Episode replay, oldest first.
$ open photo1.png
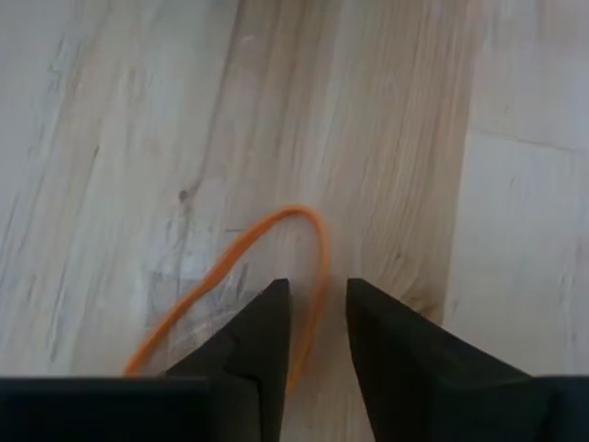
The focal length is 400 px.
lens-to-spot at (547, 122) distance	121 mm.
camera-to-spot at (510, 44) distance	125 mm.
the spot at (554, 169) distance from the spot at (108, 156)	132 mm.
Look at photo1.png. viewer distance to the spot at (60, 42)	124 mm.
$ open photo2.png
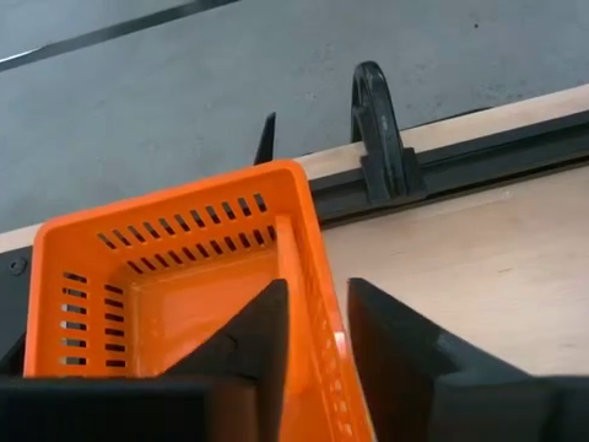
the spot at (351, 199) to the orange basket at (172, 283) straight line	98 mm.
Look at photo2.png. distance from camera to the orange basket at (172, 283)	199 mm.
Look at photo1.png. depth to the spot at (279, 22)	126 mm.
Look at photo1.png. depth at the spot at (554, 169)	118 mm.
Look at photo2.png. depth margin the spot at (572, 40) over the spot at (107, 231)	966 mm.
